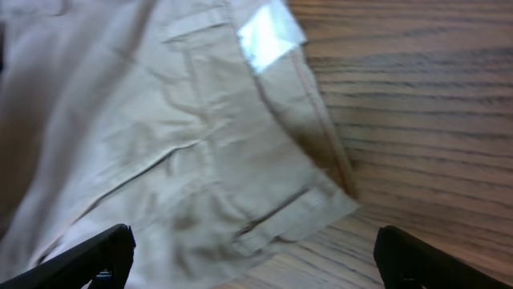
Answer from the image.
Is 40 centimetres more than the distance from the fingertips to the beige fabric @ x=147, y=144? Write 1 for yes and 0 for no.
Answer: 1
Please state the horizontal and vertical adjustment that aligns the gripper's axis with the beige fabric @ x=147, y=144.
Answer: 9.6 centimetres left, 2.6 centimetres down
